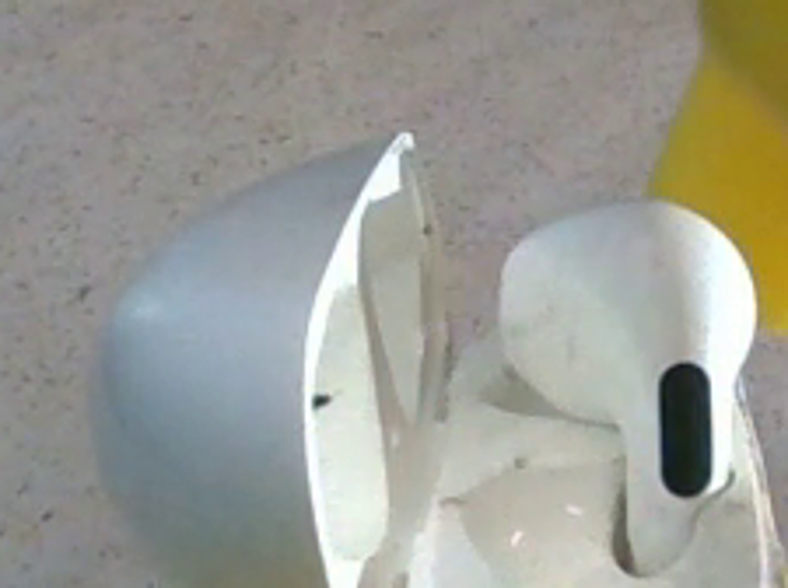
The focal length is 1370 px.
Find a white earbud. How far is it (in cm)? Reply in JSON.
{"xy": [628, 302], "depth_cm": 8.2}
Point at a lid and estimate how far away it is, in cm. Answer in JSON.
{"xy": [271, 383], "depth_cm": 6.3}
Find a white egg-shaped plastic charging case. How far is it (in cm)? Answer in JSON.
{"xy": [330, 477], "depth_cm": 6.6}
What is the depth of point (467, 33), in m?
0.576
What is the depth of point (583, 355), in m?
0.083
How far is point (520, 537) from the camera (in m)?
0.071
